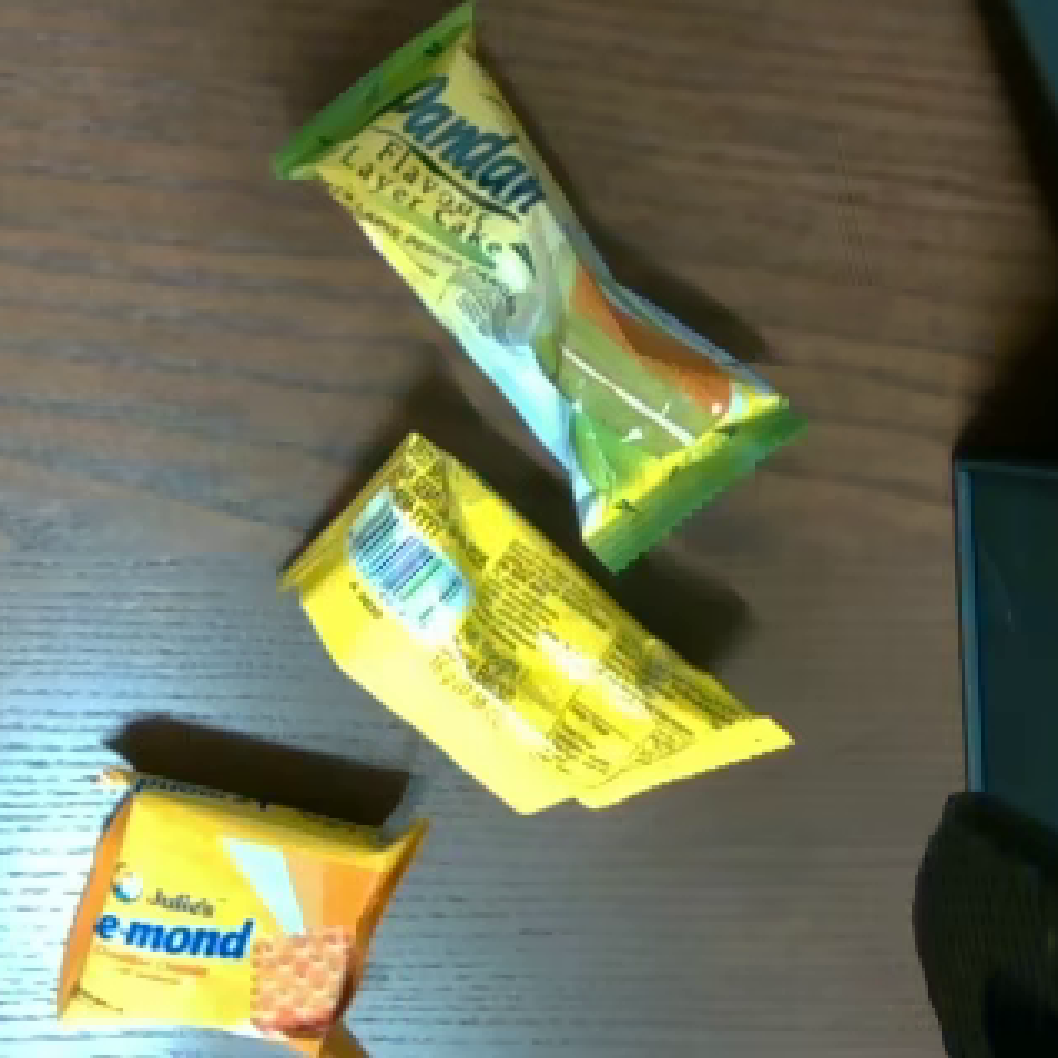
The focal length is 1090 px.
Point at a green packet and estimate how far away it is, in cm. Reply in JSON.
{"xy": [650, 410], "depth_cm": 22.8}
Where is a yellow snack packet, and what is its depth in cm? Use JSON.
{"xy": [470, 627], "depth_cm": 23.0}
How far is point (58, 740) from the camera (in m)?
0.253
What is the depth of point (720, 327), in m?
0.261
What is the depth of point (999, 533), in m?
0.255
